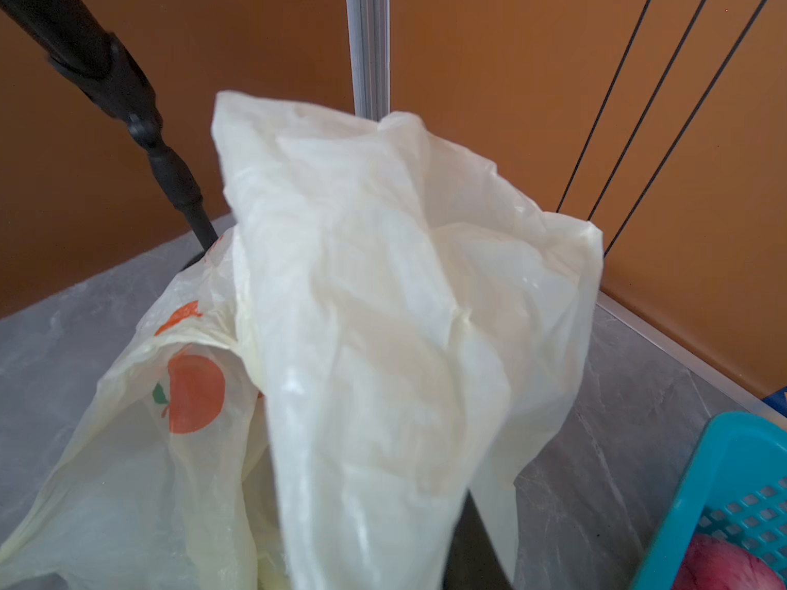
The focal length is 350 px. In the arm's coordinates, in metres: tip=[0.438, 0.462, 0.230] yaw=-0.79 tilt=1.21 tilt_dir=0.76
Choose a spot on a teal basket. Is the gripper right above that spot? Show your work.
Teal basket: pixel (763, 493)
Going straight down, the gripper lands at: (406, 570)
Error right in the image ≈ 0.237 m
Error up in the image ≈ 0.036 m
Image right, in the arm's axes = (cos(yaw), sin(yaw)) = (cos(-0.79), sin(-0.79)) = (0.704, -0.710)
Image up, in the arm's axes = (-sin(yaw), cos(yaw)) = (0.710, 0.704)
Move = error right × image right + error up × image up = 0.237 × (0.704, -0.710) + 0.036 × (0.710, 0.704) = (0.192, -0.143) m
Target = tip + move = (0.438, 0.462) + (0.192, -0.143) = (0.630, 0.319) m
Distance to move = √(0.192² + (-0.143)²) = 0.239 m
Lined up (within 0.02 m)? 0.239 ≥ 0.02, so no
